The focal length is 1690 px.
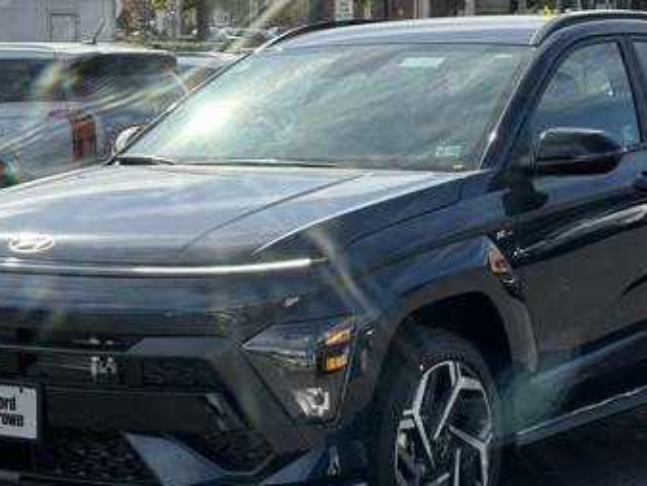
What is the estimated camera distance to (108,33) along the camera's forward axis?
32851mm

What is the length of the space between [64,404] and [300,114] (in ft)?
5.90

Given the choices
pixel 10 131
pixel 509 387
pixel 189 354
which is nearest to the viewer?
pixel 189 354

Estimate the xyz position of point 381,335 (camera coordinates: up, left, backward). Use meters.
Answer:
(-0.27, -0.17, -4.90)

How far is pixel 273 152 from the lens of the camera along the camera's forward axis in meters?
5.97

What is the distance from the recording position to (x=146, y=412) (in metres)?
4.70

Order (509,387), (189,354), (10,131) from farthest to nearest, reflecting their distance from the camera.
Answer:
(10,131)
(509,387)
(189,354)

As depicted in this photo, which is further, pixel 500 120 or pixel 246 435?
pixel 500 120

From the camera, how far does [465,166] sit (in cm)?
560

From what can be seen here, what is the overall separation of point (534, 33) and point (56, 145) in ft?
28.9

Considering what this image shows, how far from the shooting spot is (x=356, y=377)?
15.9 feet

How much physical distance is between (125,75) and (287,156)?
9.54m

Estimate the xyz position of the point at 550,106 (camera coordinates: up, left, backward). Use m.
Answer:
(0.48, -0.80, -6.00)

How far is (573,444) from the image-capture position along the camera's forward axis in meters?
7.06

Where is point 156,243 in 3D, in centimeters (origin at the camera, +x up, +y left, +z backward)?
(0, 48, -489)

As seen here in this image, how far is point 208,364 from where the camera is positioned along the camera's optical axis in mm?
4663

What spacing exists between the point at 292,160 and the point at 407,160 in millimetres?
426

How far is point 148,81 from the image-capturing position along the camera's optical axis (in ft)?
50.3

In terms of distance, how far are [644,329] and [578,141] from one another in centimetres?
99

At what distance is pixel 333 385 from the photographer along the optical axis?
4789mm

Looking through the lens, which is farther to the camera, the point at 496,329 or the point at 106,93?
the point at 106,93

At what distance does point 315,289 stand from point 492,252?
838 mm

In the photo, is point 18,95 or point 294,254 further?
point 18,95
